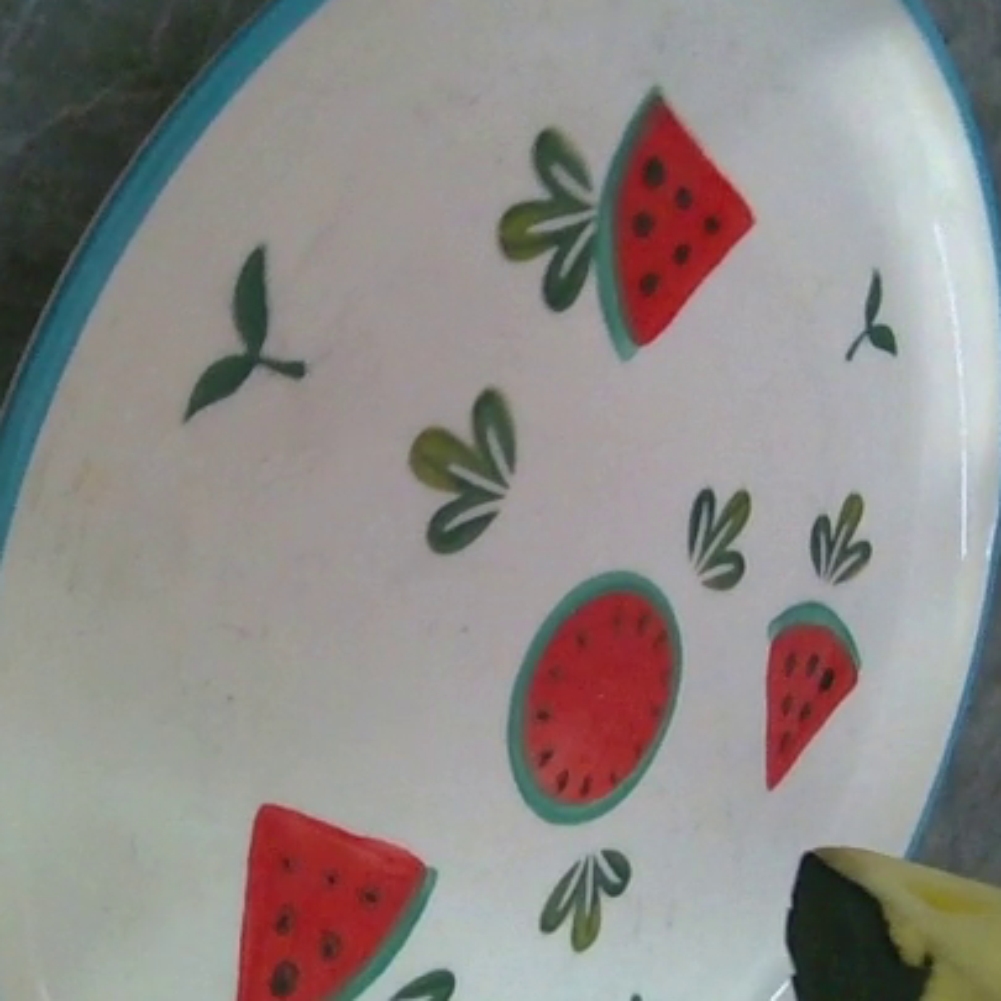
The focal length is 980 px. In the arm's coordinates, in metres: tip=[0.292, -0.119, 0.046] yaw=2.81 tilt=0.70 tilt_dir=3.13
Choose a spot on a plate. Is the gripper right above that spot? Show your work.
Plate: pixel (483, 542)
Spot straight below the gripper: (237, 800)
Error right in the picture ≈ 0.039 m
Error up in the picture ≈ 0.025 m
Picture right, in the arm's axes = (cos(yaw), sin(yaw)) = (cos(2.81), sin(2.81)) = (-0.946, 0.326)
Picture up, in the arm's axes = (-sin(yaw), cos(yaw)) = (-0.326, -0.946)
Move = error right · picture right + error up · picture up = 0.039 · (-0.946, 0.326) + 0.025 · (-0.326, -0.946) = (-0.045, -0.011) m
New position = tip + move = (0.292, -0.119) + (-0.045, -0.011) = (0.247, -0.130) m
Length of the move = √((-0.045)² + (-0.011)²) = 0.046 m
Lined up (within 0.02 m)? 0.046 ≥ 0.02, so no
